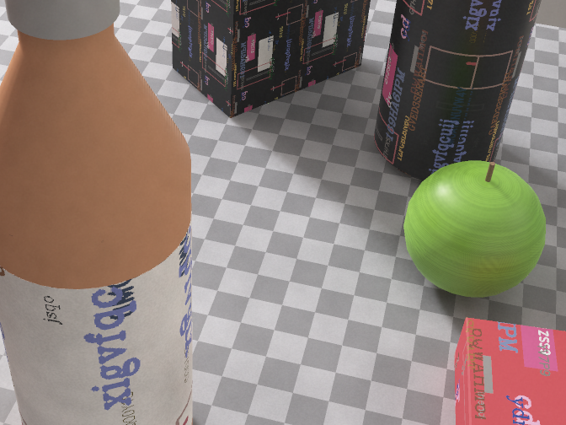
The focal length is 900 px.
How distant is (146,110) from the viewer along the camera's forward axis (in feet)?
0.85

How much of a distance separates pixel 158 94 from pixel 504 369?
0.931ft

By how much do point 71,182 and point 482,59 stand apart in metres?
0.27

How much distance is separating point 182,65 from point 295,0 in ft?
0.30

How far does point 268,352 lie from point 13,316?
15.7 centimetres

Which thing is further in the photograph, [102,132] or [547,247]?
[547,247]

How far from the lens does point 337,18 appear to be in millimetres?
556

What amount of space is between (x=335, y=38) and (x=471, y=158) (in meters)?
0.12

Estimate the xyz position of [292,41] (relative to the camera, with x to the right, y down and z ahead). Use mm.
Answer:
(6, -103, 543)

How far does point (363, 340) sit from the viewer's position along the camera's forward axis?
1.404 ft

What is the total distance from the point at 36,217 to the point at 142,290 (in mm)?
43

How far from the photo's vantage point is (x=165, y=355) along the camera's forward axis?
12.18 inches

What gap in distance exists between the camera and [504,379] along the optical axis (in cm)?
38.1

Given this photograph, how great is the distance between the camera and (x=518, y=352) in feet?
1.29

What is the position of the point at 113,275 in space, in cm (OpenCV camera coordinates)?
(-5.1, 1.9, 26.8)

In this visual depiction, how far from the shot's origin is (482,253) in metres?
0.41

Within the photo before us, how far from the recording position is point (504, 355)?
15.37 inches

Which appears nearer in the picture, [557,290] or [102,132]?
[102,132]

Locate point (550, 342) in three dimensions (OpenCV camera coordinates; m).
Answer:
(0.117, 0.057, 0.397)

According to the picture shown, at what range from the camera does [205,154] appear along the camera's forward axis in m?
0.52
